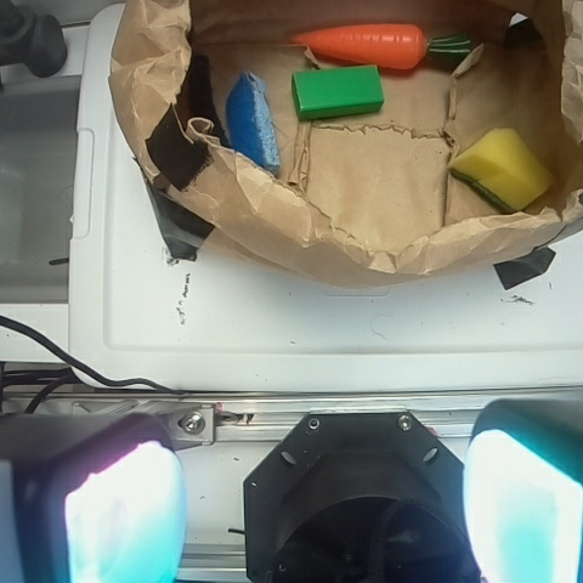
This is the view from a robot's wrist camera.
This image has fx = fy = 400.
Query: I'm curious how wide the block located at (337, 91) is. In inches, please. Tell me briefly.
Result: 1.3 inches wide.
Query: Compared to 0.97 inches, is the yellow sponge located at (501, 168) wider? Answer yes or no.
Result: yes
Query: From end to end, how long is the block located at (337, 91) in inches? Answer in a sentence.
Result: It's about 2.4 inches long.
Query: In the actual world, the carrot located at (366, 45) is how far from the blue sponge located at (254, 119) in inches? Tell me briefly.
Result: Estimated: 3.8 inches.
